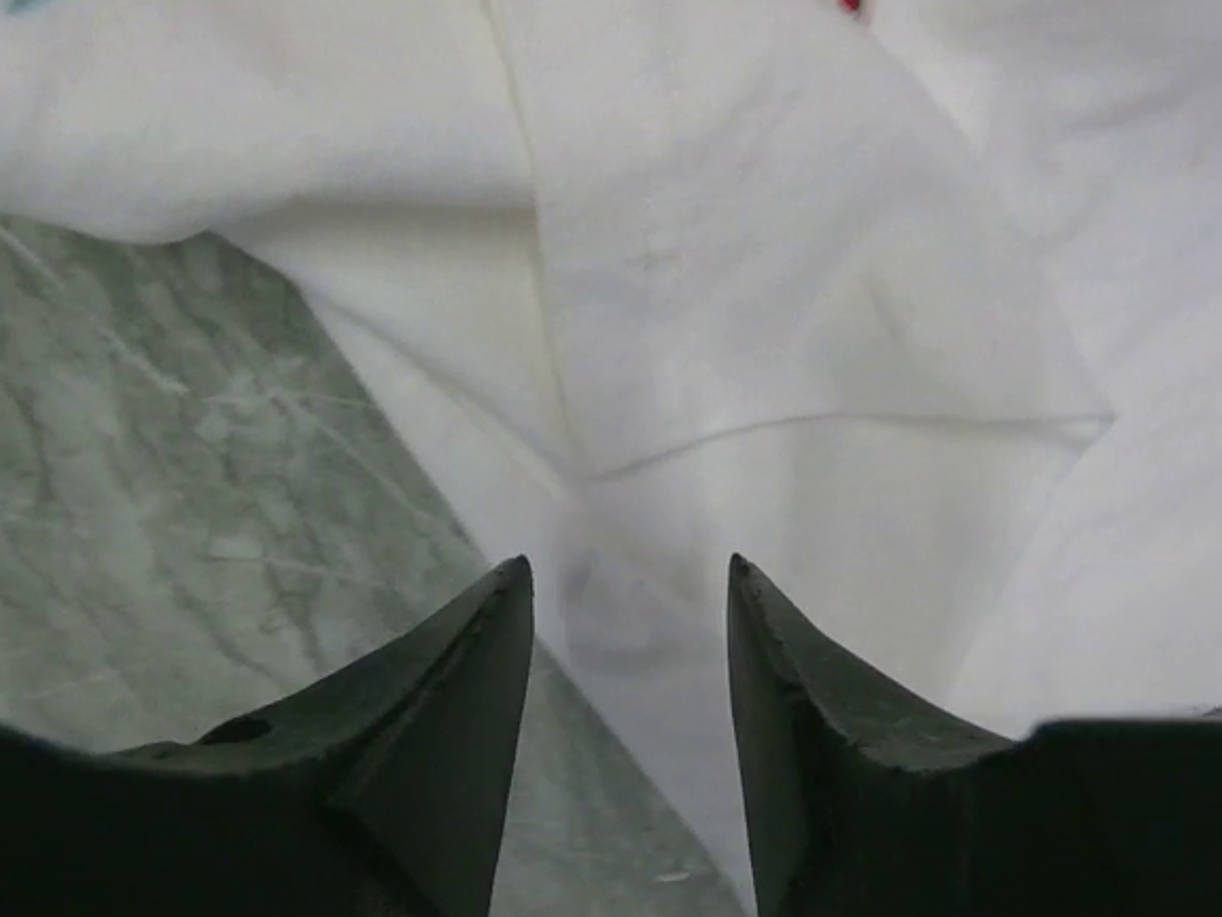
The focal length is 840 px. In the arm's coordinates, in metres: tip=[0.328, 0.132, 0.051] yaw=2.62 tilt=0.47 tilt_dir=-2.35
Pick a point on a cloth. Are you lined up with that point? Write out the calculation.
Cloth: pixel (696, 272)
Spot straight below the gripper: (611, 486)
Offset right in the picture ≈ 0.017 m
Offset up in the picture ≈ 0.048 m
Picture right, in the arm's axes = (cos(yaw), sin(yaw)) = (cos(2.62), sin(2.62)) = (-0.867, 0.498)
Picture up, in the arm's axes = (-sin(yaw), cos(yaw)) = (-0.498, -0.867)
Move = offset right × picture right + offset up × picture up = 0.017 × (-0.867, 0.498) + 0.048 × (-0.498, -0.867) = (-0.039, -0.033) m
New position = tip + move = (0.328, 0.132) + (-0.039, -0.033) = (0.289, 0.099) m
Distance to move = √((-0.039)² + (-0.033)²) = 0.051 m
Lined up (within 0.02 m)? 0.051 ≥ 0.02, so no
